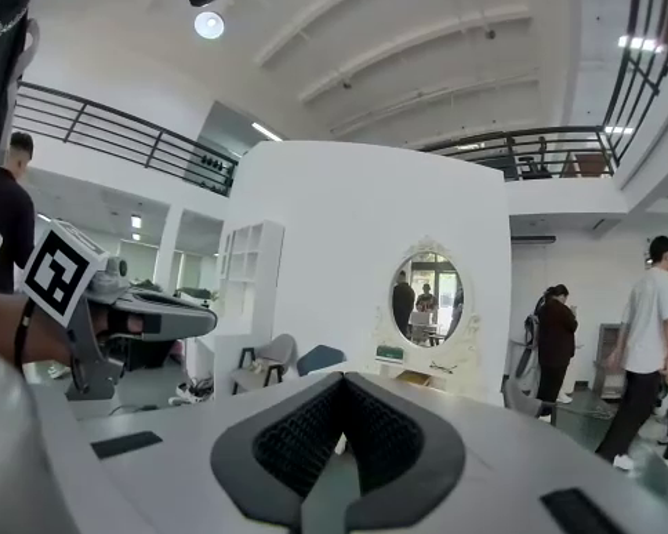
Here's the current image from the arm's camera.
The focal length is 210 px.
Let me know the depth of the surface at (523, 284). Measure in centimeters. 240.5cm
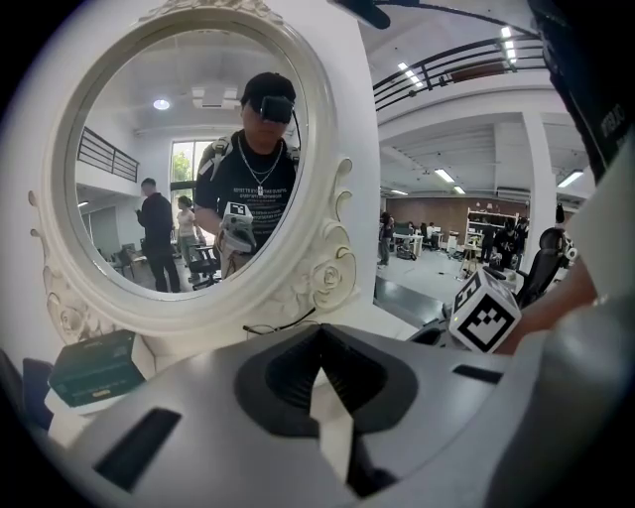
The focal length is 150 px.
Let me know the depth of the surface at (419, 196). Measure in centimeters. 473.7cm
